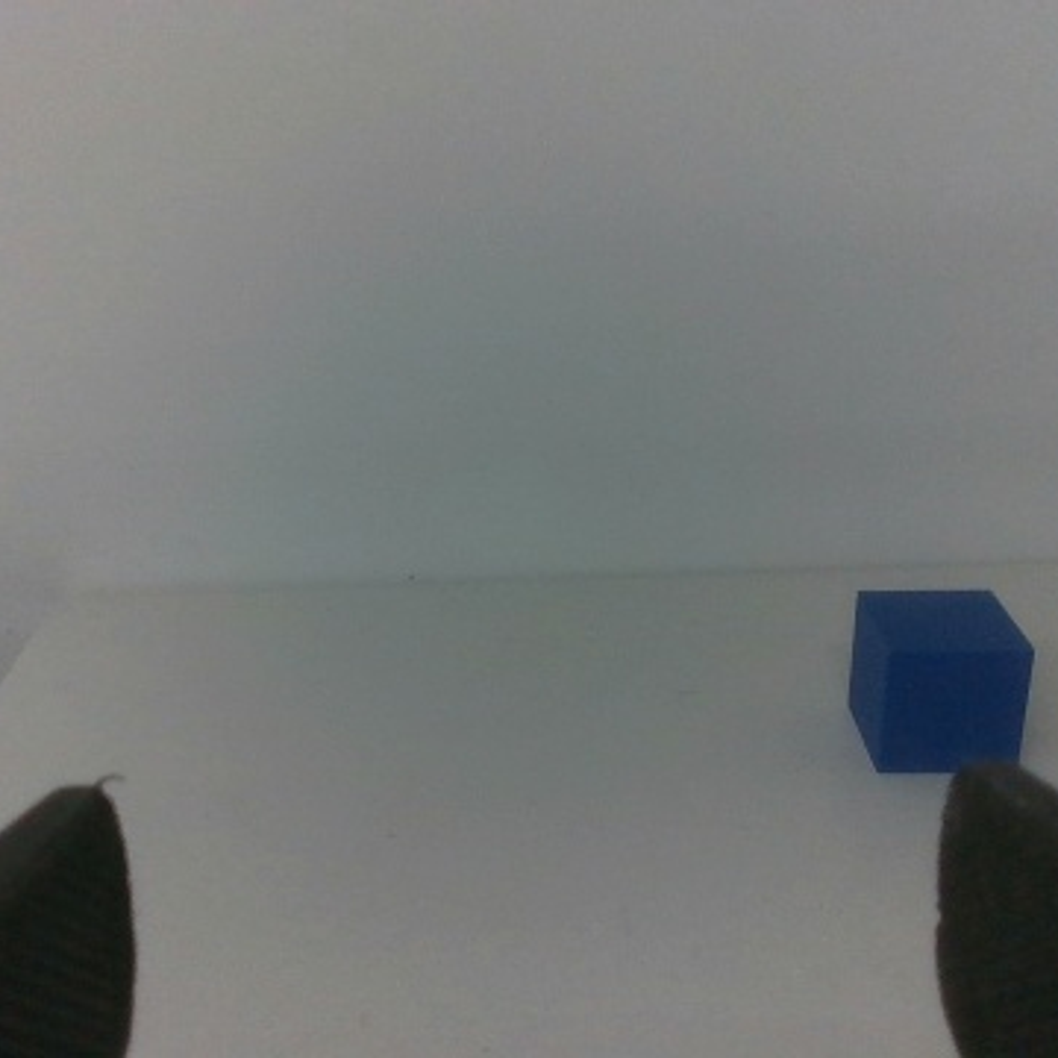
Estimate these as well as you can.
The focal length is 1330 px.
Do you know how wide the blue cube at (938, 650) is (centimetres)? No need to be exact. 6 cm
